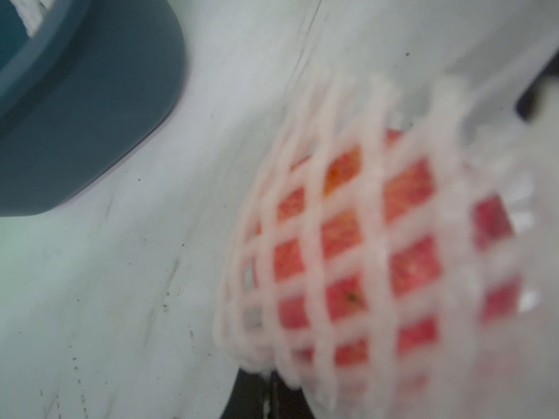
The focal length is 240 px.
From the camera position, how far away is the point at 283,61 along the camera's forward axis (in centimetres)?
11.1

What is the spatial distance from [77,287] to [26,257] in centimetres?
4.2

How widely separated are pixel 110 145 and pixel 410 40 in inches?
5.52

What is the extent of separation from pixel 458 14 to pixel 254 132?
0.096 m

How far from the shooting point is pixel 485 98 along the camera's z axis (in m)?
0.097

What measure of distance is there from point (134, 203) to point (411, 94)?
140mm

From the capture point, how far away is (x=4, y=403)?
5.12 inches

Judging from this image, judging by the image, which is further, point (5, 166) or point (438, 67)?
point (438, 67)

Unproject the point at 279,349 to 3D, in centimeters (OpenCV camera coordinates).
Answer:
(0.0, 4.3, 7.9)

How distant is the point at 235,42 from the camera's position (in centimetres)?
11.6

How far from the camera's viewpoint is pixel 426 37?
0.102 m

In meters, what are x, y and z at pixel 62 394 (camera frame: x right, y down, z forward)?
(-0.118, 0.094, 0.124)

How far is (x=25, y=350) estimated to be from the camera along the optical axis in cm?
12.9

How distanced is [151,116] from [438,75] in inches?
4.99

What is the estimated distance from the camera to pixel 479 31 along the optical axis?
9.9 cm

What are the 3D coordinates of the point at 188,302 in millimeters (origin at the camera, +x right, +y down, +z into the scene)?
(-45, 42, 113)

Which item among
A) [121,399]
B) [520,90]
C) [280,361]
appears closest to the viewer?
[280,361]

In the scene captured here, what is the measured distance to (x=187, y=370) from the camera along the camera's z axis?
11.2cm

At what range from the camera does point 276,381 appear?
67 millimetres

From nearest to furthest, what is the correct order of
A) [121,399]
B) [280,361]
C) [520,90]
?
[280,361]
[520,90]
[121,399]

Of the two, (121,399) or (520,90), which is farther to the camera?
(121,399)

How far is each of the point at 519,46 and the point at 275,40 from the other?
0.099 metres
